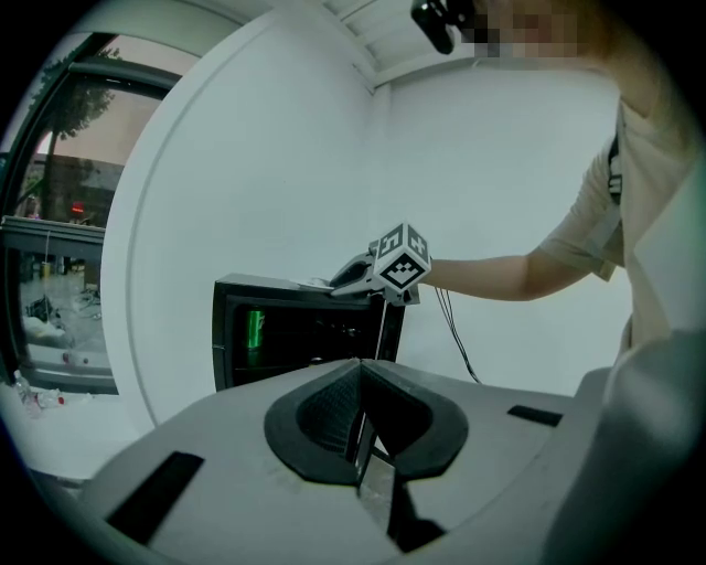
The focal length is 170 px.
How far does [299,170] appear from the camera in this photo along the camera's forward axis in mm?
650

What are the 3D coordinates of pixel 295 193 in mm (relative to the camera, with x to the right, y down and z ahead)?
(-267, -381, 654)

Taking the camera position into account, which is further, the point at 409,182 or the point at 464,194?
the point at 409,182

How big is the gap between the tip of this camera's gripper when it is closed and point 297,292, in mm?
228

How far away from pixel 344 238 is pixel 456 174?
65.4 centimetres

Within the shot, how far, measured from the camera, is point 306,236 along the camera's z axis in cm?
71.5

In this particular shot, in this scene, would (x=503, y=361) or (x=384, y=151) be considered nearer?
(x=503, y=361)

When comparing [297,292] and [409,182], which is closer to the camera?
[297,292]

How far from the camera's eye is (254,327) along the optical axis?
36.5 cm

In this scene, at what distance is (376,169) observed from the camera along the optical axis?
896 millimetres

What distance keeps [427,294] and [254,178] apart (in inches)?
33.80

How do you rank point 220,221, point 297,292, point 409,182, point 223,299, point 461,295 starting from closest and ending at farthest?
point 223,299
point 297,292
point 220,221
point 461,295
point 409,182

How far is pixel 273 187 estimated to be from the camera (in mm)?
580

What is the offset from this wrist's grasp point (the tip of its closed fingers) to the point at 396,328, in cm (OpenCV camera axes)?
(9.2, 6.4, 28.6)

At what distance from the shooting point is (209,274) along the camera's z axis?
1.491 feet

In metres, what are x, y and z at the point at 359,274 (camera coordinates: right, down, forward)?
(0.006, -0.014, 0.349)

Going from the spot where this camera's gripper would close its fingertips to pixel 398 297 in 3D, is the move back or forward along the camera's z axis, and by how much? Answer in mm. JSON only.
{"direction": "forward", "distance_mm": 180}

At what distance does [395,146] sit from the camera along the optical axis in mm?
838

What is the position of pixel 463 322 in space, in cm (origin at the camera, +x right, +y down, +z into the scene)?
(44.4, 17.4, 60.7)

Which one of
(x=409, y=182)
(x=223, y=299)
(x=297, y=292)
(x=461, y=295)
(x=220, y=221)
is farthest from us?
(x=409, y=182)

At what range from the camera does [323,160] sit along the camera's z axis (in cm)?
73.0

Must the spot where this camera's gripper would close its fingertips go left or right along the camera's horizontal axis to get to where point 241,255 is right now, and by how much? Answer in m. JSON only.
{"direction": "left", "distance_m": 0.427}

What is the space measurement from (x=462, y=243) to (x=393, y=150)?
703 millimetres

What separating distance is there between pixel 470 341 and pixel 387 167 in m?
1.00

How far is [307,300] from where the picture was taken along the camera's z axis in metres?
0.32

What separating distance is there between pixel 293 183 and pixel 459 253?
77.7 centimetres

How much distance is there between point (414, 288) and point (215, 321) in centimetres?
36.5
